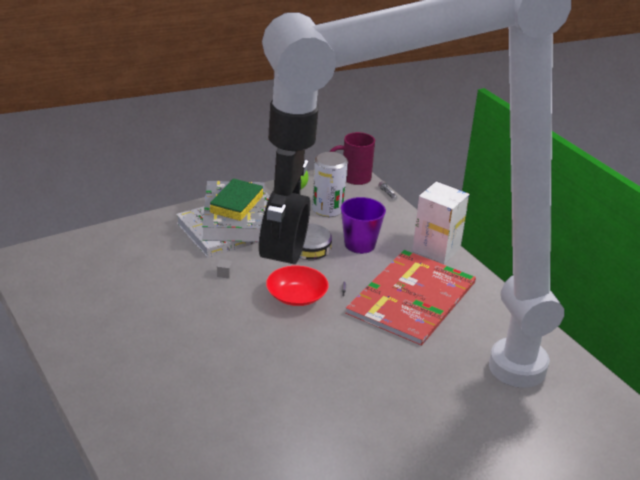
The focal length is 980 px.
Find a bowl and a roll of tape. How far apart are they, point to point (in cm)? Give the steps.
Bowl: pixel (297, 285), depth ~ 181.2 cm
Roll of tape: pixel (288, 230), depth ~ 131.0 cm
Offset in the image plane ~ 9.7 cm
Depth offset = 181.2 - 131.0 = 50.2 cm
Distance = sqrt(offset in the image plane**2 + depth offset**2) = sqrt(9.7**2 + 50.2**2) = 51.1 cm
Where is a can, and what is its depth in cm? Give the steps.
Position in the image: (329, 184)
Opposite edges: (327, 216), (331, 152)
Size in pixels = sqrt((331 - 327)**2 + (216 - 152)**2) = 64 px
True size ~ 13.2 cm
Depth = focal length * true size / size in pixels = 980 * 13.2 / 64 = 202.1 cm
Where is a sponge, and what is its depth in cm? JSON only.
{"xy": [236, 199], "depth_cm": 190.7}
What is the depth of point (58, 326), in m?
1.685
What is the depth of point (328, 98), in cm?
448.8
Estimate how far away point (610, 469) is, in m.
1.478
